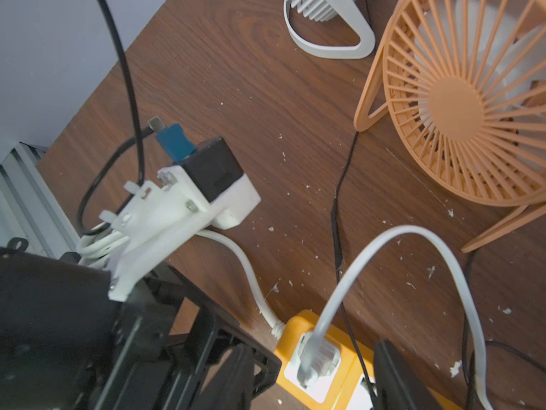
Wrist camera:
Q1. Work out where to send the fingers, relative to themselves, to reach the orange-yellow power strip at pixel (338,400).
1. 26 mm to the left; 93 mm down; 36 mm forward
2. 26 mm to the left; 93 mm up; 36 mm forward
3. 26 mm to the right; 93 mm up; 36 mm forward
4. 26 mm to the right; 93 mm down; 36 mm forward
A1. 4

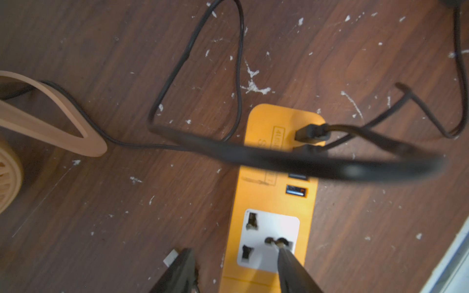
Q2. Work out where to send the fingers, relative to themselves, to reach the orange-yellow power strip at pixel (274,197).
1. 26 mm to the left; 16 mm up; 20 mm forward
2. 26 mm to the right; 16 mm up; 20 mm forward
A2. 2

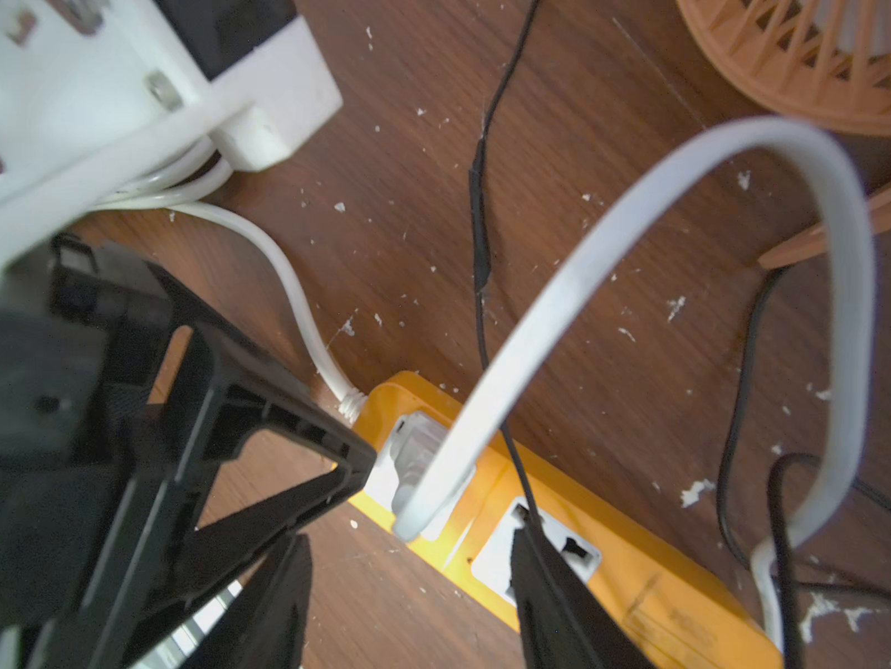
Q3. Work out where to send the fingers, relative to themselves, to reach the orange-yellow power strip at pixel (672,607).
1. 91 mm to the right; 40 mm up; 10 mm forward
2. 91 mm to the right; 40 mm down; 10 mm forward
3. 91 mm to the left; 40 mm up; 10 mm forward
4. 91 mm to the left; 40 mm down; 10 mm forward
A3. 2

